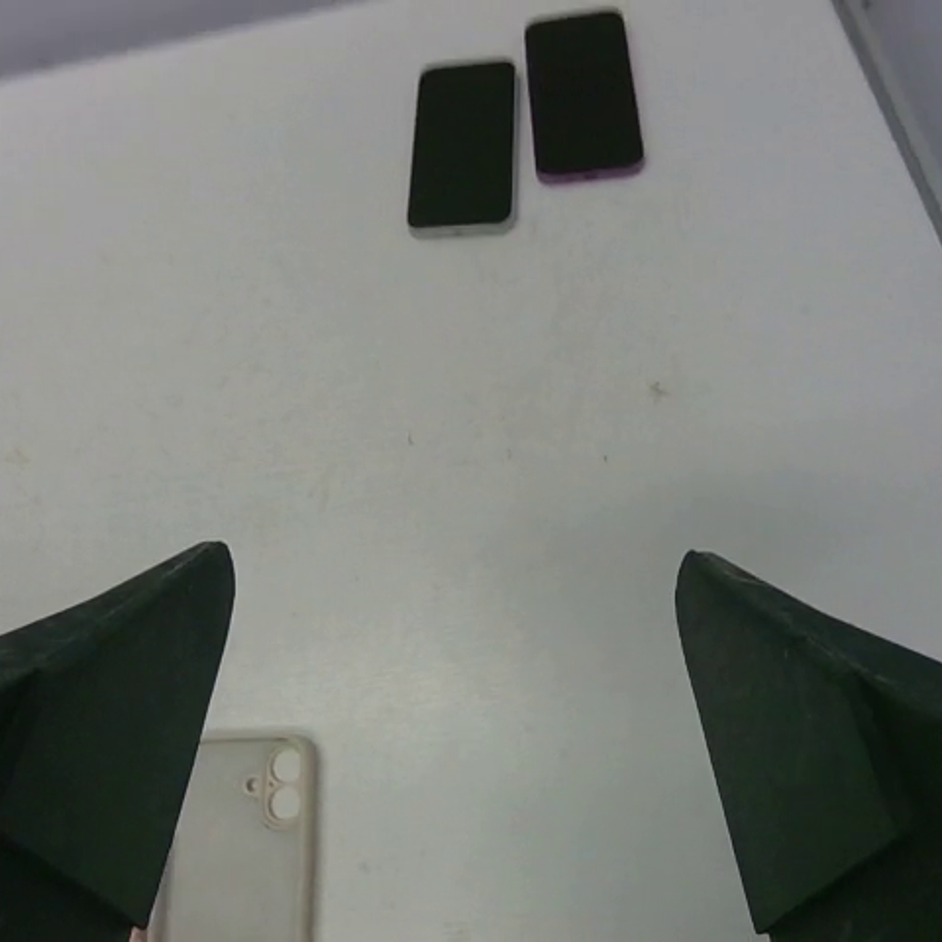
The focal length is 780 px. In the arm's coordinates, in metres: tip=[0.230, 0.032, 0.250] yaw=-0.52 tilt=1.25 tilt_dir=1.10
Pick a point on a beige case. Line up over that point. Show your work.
Beige case: pixel (244, 848)
Spot straight below the gripper: (534, 695)
Gap right in the image ≈ -0.142 m
Gap up in the image ≈ -0.071 m
Image right, in the arm's axes = (cos(yaw), sin(yaw)) = (cos(-0.52), sin(-0.52)) = (0.868, -0.497)
Image up, in the arm's axes = (-sin(yaw), cos(yaw)) = (0.497, 0.868)
Move = gap right × image right + gap up × image up = -0.142 × (0.868, -0.497) + (-0.071) × (0.497, 0.868) = (-0.159, 0.009) m
New position = tip + move = (0.230, 0.032) + (-0.159, 0.009) = (0.071, 0.041) m
Length of the move = √((-0.159)² + 0.009²) = 0.159 m
Lined up already (within 0.02 m)? 0.159 ≥ 0.02, so no
